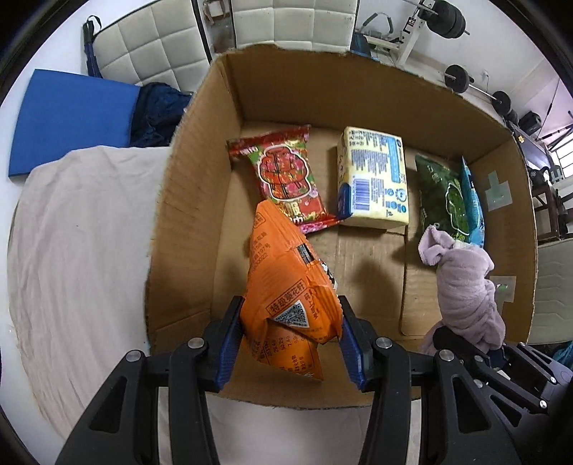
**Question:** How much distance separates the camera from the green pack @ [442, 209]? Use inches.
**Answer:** 7 in

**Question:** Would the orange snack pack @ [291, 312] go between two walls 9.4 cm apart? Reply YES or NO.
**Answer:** YES

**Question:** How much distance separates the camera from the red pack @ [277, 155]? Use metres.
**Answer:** 0.20 m

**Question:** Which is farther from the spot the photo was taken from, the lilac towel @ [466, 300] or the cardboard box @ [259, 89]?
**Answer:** the cardboard box

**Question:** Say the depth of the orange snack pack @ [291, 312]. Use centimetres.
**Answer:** 9 cm

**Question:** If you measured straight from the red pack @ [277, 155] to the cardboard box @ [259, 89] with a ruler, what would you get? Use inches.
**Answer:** 3 in

